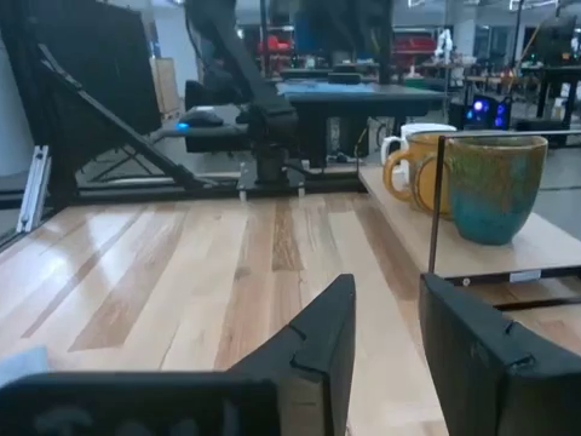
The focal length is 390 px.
Suppose a toy car drives from the shelf board at (542, 248) straight to the photo's right side. Does it have to cross the middle of the photo? no
Looking at a transparency of this image from the side where it reads correctly, is the speckled olive-and-teal glazed mug to the right or left? right
